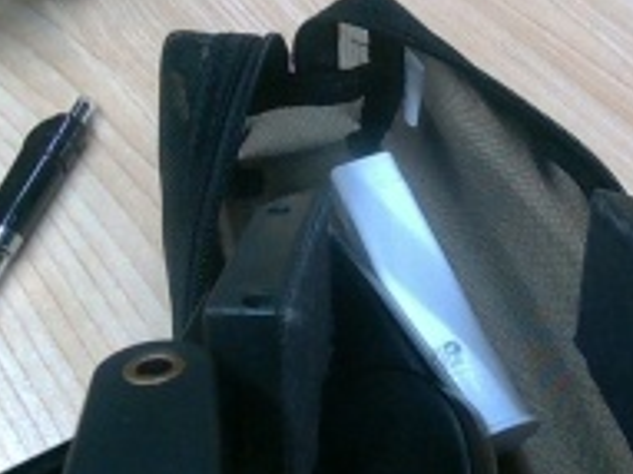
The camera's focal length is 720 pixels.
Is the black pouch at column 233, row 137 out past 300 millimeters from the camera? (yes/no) No.
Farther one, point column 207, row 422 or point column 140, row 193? Point column 140, row 193, by depth.
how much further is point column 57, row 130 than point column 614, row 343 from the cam Around 144 millimeters, I think.
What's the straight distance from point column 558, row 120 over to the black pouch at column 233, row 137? ~147 millimeters
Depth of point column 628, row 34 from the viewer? Roughly 266 millimeters from the viewpoint.
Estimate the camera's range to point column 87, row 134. It's 244 millimeters away.
